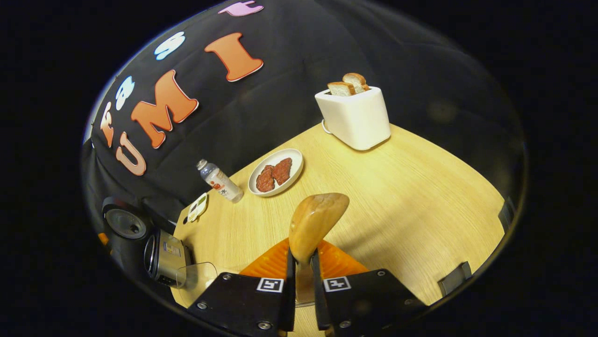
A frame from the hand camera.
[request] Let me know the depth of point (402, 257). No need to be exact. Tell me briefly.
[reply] Looks like 15 centimetres.
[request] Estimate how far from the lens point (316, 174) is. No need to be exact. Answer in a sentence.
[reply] I'd estimate 40 centimetres.
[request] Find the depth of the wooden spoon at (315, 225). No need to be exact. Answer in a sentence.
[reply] I'd estimate 8 centimetres.
